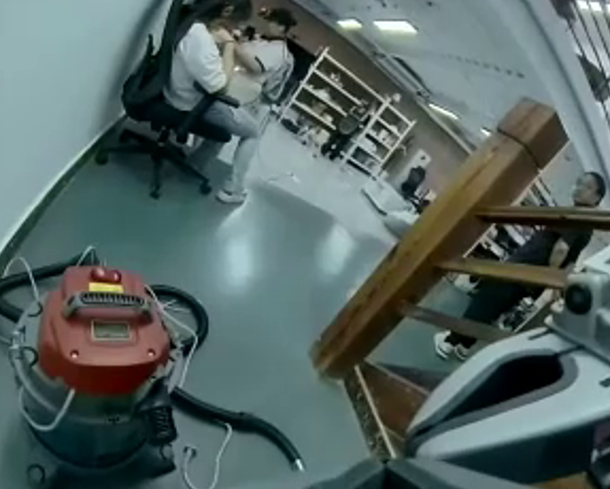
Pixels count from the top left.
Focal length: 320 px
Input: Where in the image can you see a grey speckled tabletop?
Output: The camera can't see the grey speckled tabletop from here.
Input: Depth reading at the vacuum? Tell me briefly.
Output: In this image, the depth of the vacuum is roughly 1.4 feet.
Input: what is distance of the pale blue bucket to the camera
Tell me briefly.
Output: I can't tell, because I don't see any pale blue bucket.
